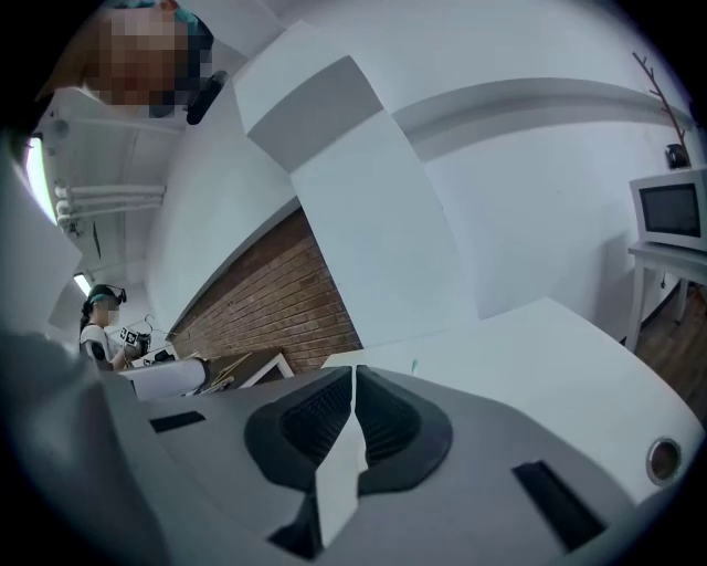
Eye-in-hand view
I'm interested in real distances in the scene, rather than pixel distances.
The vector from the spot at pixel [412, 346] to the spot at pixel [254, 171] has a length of 0.990 m.
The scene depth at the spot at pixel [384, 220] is 0.460 m.
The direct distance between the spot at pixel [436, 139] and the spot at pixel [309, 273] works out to 0.808 m.
